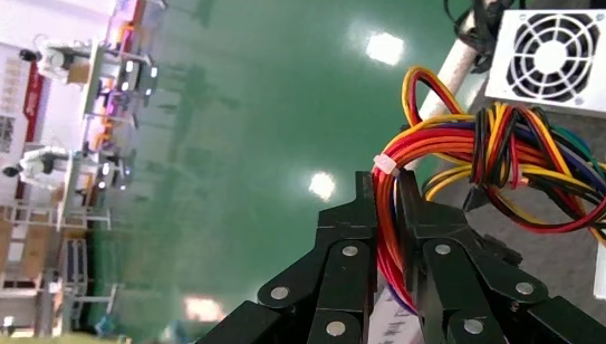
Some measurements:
Question: Looking at this photo, what's the depth of the surface at 319,338?
Answer: 9.1 centimeters.

Question: From the camera's point of view, how much farther is the surface at 343,250 than the surface at 578,337?
Answer: 3.4 centimeters.

Question: Of the surface at 544,93 and the surface at 551,308, which is a longer way from the camera?
Answer: The surface at 544,93.

Question: Compare the depth of the surface at 563,83 and the surface at 380,335. Which is farther?
Answer: The surface at 380,335.

Question: How far is the surface at 380,335 away from the surface at 551,308?
Answer: 51.2 centimeters.

